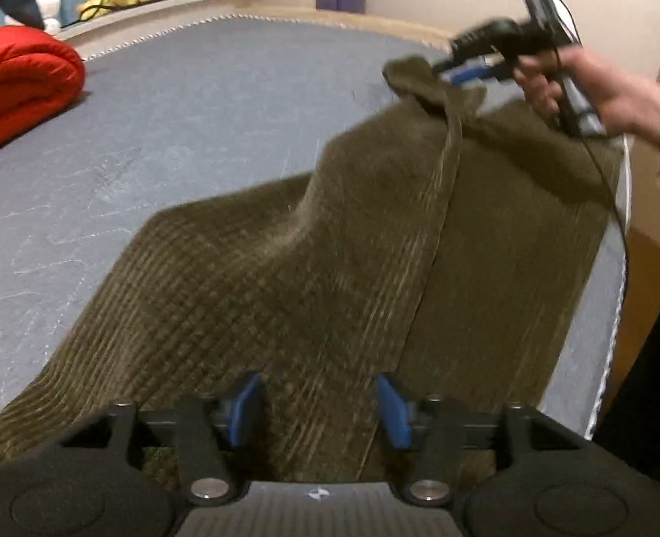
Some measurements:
Can you tell me which is farther away, the bed at [180, 120] or the spot at pixel [388, 7]?

the spot at pixel [388, 7]

how far away is the spot at pixel [71, 80] from the camera in this shot
Answer in meters.

0.557 m

closest to cam between the spot at pixel [549, 465] and the spot at pixel [597, 213]?

the spot at pixel [549, 465]

Give the depth of the spot at pixel [540, 195] relative to the camera. Answer in meters.

0.340 m

How far is the spot at pixel [299, 95] from me, looking through this camera, in meters?

0.538 m

What's the length of the vector from the spot at pixel [388, 7] to the spot at pixel [299, 95], in meters?

1.130 m

